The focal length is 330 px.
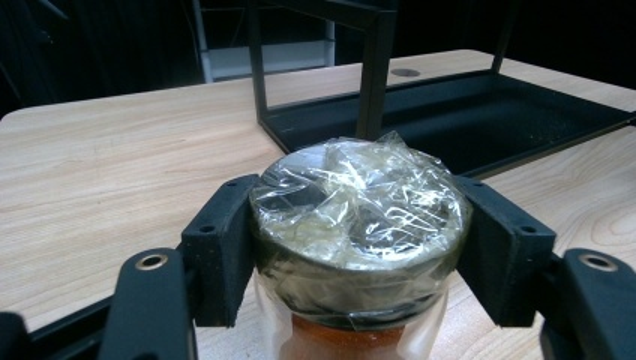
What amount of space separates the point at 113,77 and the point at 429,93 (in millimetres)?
1971

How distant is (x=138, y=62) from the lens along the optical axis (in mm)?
1787

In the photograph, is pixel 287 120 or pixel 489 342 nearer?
pixel 489 342

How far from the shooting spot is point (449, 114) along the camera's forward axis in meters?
0.317

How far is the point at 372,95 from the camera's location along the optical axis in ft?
0.515

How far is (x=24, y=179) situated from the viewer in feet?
0.753

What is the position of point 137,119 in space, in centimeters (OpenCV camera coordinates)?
(-18.0, -6.1, 32.3)

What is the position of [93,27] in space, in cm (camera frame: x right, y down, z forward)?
(-116.3, -79.2, 167.4)

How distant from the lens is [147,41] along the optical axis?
1737 mm

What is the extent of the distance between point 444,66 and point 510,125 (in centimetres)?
24.3

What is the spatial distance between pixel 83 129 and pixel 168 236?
192 mm

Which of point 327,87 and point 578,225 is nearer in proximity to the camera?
point 578,225

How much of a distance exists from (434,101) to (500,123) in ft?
0.242

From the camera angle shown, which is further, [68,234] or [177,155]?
[177,155]

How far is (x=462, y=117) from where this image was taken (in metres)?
0.312

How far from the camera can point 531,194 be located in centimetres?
21.1

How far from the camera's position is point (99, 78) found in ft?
5.879
